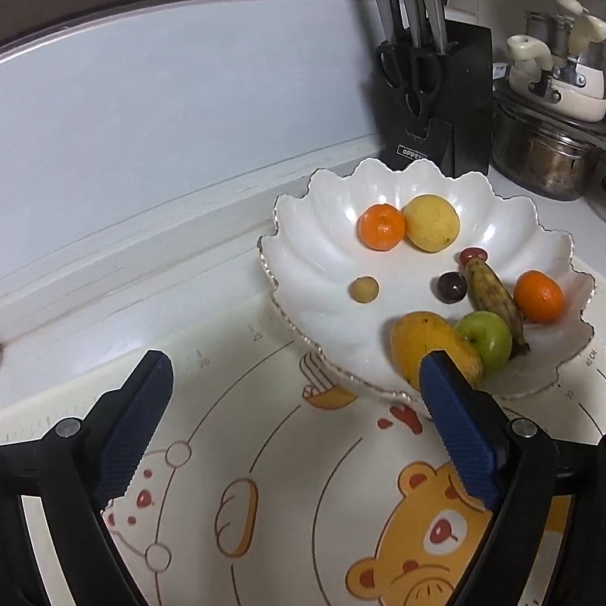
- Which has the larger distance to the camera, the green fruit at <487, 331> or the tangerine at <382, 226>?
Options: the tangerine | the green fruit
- the tangerine
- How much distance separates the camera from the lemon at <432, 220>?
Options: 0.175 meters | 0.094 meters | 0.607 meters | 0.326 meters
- 0.326 meters
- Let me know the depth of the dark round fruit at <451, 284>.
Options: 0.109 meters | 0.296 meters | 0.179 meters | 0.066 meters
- 0.296 meters
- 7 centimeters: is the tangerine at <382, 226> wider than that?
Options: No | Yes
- No
